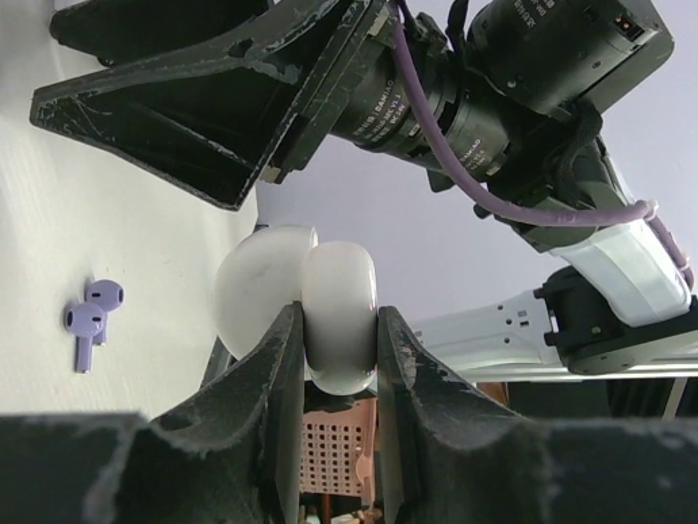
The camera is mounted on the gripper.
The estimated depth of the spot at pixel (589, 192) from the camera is 10.7 inches.
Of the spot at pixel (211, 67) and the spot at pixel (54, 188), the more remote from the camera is the spot at pixel (54, 188).
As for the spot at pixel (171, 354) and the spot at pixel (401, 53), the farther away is the spot at pixel (171, 354).
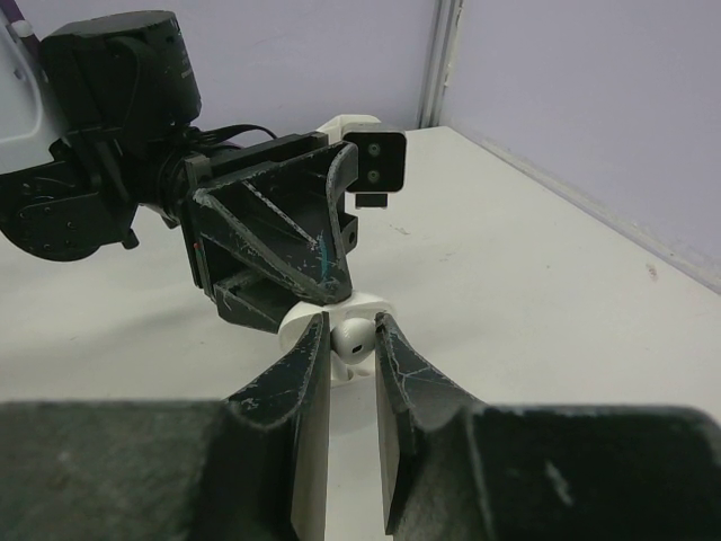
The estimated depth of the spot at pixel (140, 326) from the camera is 15.1 inches.
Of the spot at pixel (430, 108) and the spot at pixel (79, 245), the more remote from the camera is the spot at pixel (430, 108).
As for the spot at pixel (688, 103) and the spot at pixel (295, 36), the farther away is the spot at pixel (295, 36).
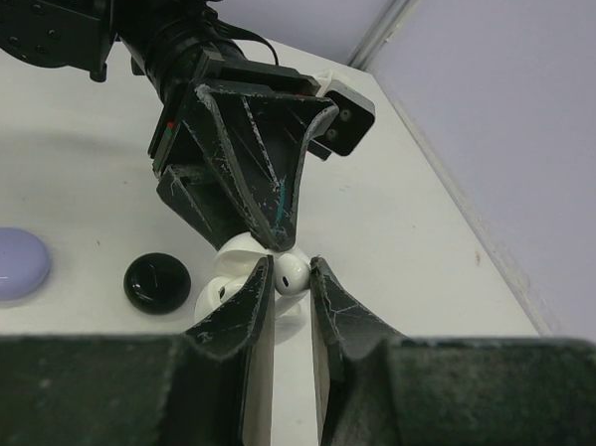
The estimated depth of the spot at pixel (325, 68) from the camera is 28.0 inches.
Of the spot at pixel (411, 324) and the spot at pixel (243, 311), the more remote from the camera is the spot at pixel (411, 324).
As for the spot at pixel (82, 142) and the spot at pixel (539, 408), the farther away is the spot at pixel (82, 142).
